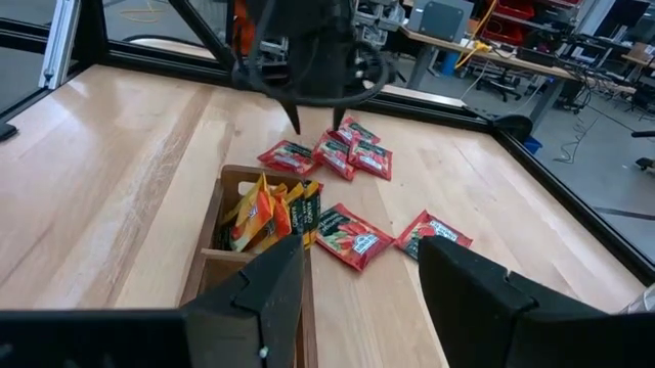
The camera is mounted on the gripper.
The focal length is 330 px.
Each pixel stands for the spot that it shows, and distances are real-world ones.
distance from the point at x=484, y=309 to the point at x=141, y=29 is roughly 337.6 cm
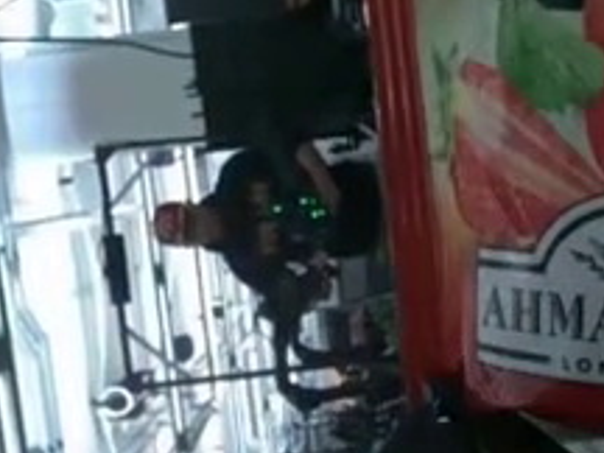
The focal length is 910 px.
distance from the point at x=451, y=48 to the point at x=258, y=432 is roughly 396.6 cm
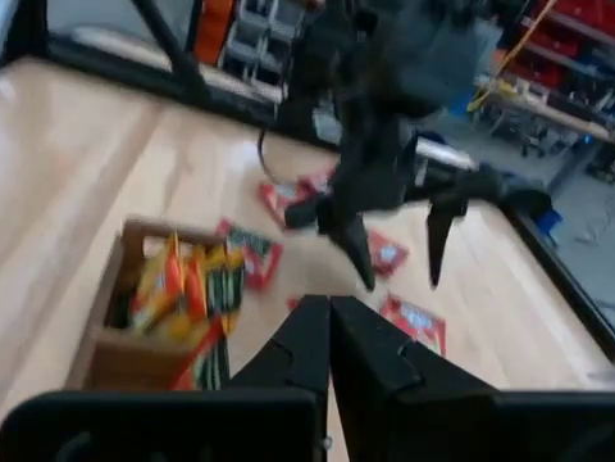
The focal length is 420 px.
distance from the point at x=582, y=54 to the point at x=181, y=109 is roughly 458.9 cm
